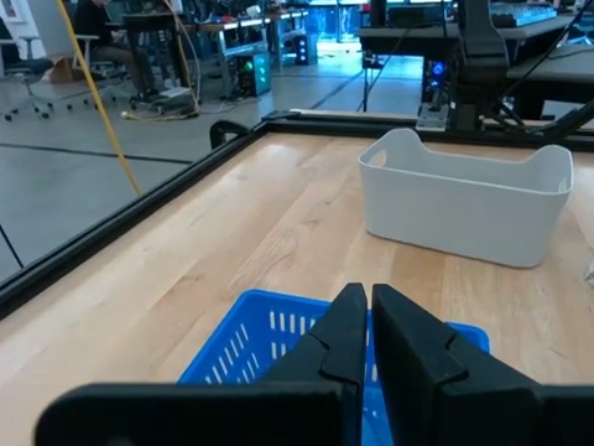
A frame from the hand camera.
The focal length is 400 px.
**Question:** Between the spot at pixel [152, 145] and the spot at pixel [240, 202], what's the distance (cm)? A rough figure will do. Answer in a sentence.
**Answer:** The distance of the spot at pixel [152, 145] from the spot at pixel [240, 202] is about 298 centimeters.

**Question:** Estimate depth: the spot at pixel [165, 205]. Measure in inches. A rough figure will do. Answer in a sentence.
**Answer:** Measured from the camera, the spot at pixel [165, 205] is 22 inches away.

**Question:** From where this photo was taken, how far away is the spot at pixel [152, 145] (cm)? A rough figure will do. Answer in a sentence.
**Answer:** Seen from the camera, the spot at pixel [152, 145] lies at a depth of 326 centimeters.

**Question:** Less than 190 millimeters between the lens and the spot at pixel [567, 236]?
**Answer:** No

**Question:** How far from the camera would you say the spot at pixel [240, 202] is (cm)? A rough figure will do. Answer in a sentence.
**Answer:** The spot at pixel [240, 202] is at a depth of 54 centimeters.

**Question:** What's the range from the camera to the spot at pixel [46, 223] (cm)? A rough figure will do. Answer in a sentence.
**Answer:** The spot at pixel [46, 223] has a depth from the camera of 226 centimeters.

